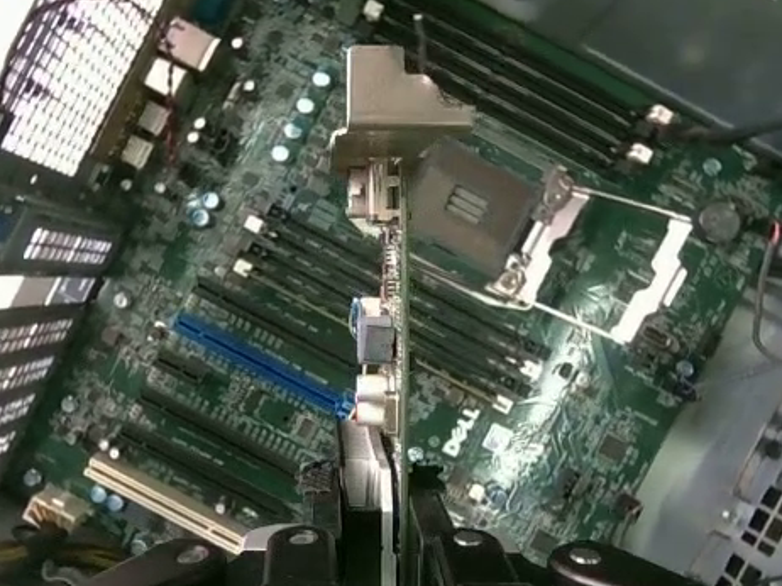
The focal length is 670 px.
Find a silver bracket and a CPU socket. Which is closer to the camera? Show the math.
Silver bracket: at (393, 109), depth ≈ 12.5 cm
CPU socket: at (490, 219), depth ≈ 32.8 cm
Compare the depths: 12.5 < 32.8
Answer: silver bracket
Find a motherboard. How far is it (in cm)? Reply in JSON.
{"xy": [606, 439], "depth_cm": 33.1}
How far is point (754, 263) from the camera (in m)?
0.33
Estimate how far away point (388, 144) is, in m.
0.13
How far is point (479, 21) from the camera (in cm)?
32.8
